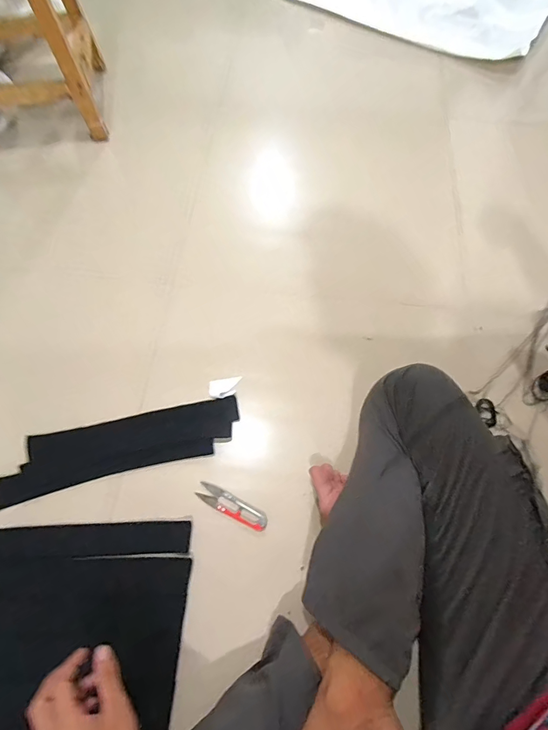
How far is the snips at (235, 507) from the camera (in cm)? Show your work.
Edge pixels: (196, 492), (264, 530)
Real span ~ 12.1 cm
Apparent span = sqrt((264 - 196)**2 + (530 - 492)**2) = 78 px
Focal length ~ 400 px
Distance = focal length * real span / apparent span = 400 * 12.1 / 78 = 62.1 cm
